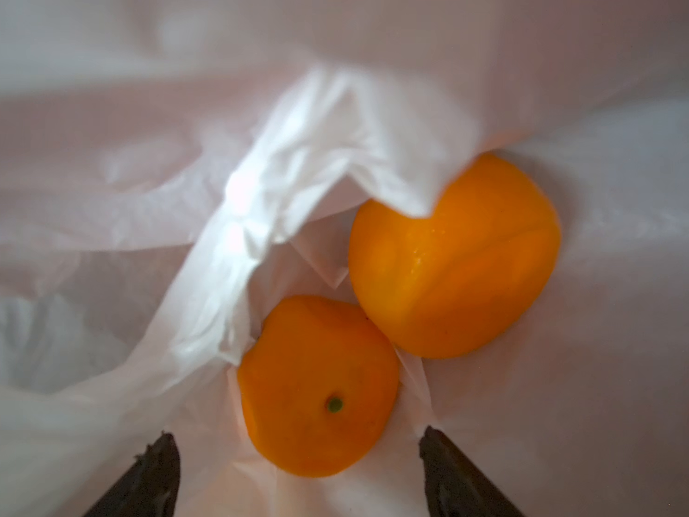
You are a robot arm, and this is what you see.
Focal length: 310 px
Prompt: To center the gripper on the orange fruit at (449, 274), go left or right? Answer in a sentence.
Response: I'm going with right.

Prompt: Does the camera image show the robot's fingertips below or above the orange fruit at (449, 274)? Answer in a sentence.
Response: In the camera image, the robot's fingertips are below the orange fruit at (449, 274).

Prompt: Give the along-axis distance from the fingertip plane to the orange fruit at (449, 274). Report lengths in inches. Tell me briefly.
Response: About 1.4 inches.

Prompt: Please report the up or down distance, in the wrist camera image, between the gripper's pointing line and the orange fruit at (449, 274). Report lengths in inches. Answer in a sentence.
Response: Moving 1.4 inches up aligns it.

